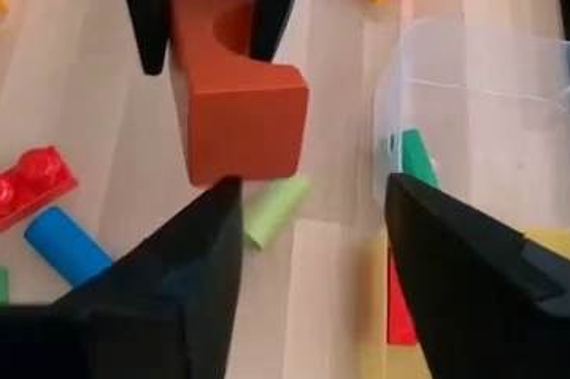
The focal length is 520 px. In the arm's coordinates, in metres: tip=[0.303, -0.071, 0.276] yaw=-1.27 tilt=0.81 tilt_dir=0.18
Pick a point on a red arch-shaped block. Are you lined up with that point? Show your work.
Red arch-shaped block: at (235, 105)
Spot straight below the gripper: (228, 315)
Error right in the picture ~ -0.017 m
Error up in the picture ~ 0.026 m
Picture right, in the arm's axes = (cos(yaw), sin(yaw)) = (cos(-1.27), sin(-1.27)) = (0.296, -0.955)
Picture up, in the arm's axes = (-sin(yaw), cos(yaw)) = (0.955, 0.296)
Move = error right * picture right + error up * picture up = -0.017 * (0.296, -0.955) + 0.026 * (0.955, 0.296) = (0.020, 0.024) m
Goal = tip + move = (0.303, -0.071) + (0.020, 0.024) = (0.323, -0.047) m
Distance to move = sqrt(0.020**2 + 0.024**2) = 0.031 m
Lined up (within 0.02 m)? 0.031 >= 0.02, so no
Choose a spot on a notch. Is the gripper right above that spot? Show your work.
Notch: at (188, 26)
Spot straight below the gripper: (228, 315)
Error right in the picture ~ -0.030 m
Error up in the picture ~ 0.058 m
Picture right, in the arm's axes = (cos(yaw), sin(yaw)) = (cos(-1.27), sin(-1.27)) = (0.296, -0.955)
Picture up, in the arm's axes = (-sin(yaw), cos(yaw)) = (0.955, 0.296)
Move = error right * picture right + error up * picture up = -0.030 * (0.296, -0.955) + 0.058 * (0.955, 0.296) = (0.047, 0.046) m
Goal = tip + move = (0.303, -0.071) + (0.047, 0.046) = (0.350, -0.025) m
Distance to move = sqrt(0.047**2 + 0.046**2) = 0.066 m
Lined up (within 0.02 m)? 0.066 >= 0.02, so no
